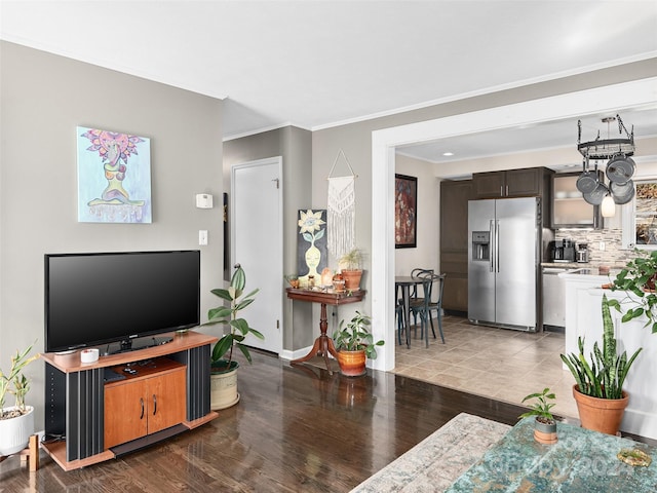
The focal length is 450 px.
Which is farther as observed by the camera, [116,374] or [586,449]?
[116,374]

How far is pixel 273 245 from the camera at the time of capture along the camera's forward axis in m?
4.96

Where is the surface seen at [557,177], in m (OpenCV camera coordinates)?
(3.27, -0.99, 6.34)

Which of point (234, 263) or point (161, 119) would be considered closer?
point (161, 119)

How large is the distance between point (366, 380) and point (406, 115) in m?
2.50

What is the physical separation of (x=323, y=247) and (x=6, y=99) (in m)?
2.99

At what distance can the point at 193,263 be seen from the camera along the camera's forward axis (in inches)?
129

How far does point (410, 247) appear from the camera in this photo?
6594mm

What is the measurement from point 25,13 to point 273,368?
3.40m

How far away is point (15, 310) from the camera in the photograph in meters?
2.73

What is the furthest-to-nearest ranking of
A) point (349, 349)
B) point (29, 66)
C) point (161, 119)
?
1. point (349, 349)
2. point (161, 119)
3. point (29, 66)

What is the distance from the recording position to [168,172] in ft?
11.4

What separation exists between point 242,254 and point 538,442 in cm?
392

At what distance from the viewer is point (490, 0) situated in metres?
2.33

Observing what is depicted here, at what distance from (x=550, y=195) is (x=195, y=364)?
5535mm

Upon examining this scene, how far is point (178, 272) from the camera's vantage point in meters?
3.19

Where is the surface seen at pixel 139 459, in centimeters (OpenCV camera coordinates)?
(-113, 127, 266)

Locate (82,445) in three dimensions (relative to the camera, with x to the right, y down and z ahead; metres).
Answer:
(-1.39, 1.12, 2.52)

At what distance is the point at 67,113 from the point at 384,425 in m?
3.01

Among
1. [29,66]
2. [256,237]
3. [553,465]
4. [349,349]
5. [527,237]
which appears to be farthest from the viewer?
[527,237]

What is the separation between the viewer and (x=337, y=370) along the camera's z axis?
4406 mm

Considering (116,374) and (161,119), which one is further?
(161,119)

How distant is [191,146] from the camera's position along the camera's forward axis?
363cm
